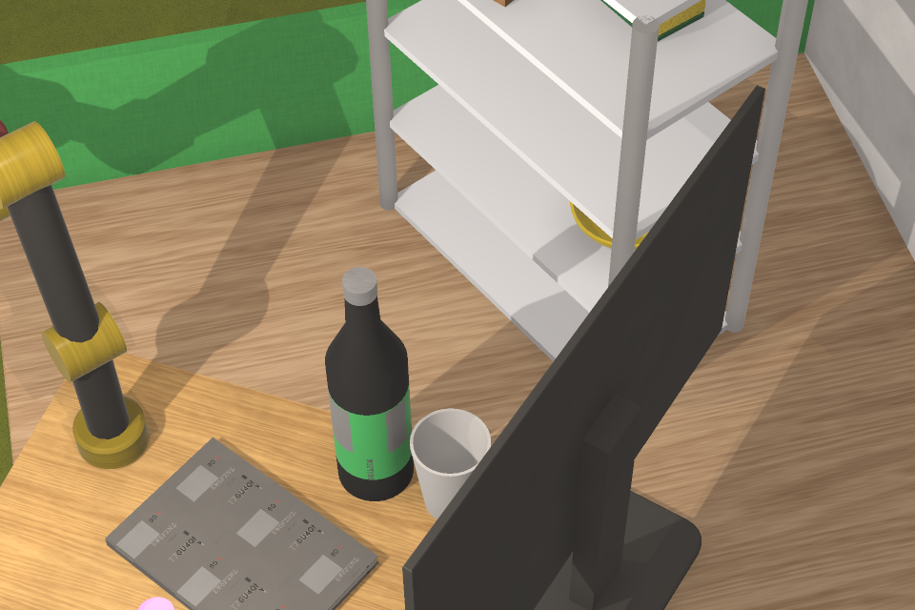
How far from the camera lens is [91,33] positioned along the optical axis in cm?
322.5

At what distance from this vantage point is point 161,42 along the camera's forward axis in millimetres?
1851

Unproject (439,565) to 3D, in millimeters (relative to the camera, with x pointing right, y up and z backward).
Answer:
(-12, -184, -1220)

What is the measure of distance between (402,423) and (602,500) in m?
0.246

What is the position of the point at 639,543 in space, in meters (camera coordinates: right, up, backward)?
(0.175, -0.230, -1.662)

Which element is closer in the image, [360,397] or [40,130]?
[40,130]

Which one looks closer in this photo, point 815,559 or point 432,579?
point 432,579

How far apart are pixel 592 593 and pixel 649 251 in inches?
15.41

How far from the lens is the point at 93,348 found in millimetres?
1599

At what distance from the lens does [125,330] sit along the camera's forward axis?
1.841m

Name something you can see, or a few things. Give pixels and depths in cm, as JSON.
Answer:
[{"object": "cup", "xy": [446, 454], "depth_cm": 169.2}]

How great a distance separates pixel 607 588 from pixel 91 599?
491 mm

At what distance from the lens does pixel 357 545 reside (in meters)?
1.661

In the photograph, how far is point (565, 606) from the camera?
5.319ft

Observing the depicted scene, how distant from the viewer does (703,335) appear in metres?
1.654

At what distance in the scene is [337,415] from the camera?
5.283 ft

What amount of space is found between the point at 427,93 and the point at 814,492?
58.4cm

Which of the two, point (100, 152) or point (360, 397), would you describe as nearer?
point (360, 397)
